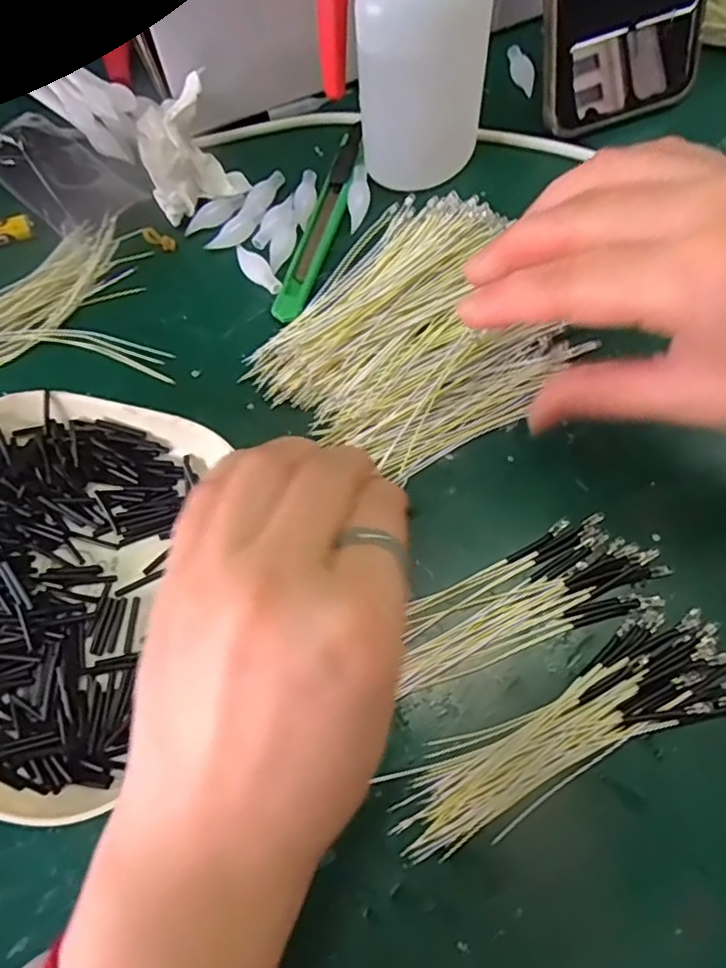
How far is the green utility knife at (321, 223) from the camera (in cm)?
29.6
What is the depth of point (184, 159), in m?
0.27
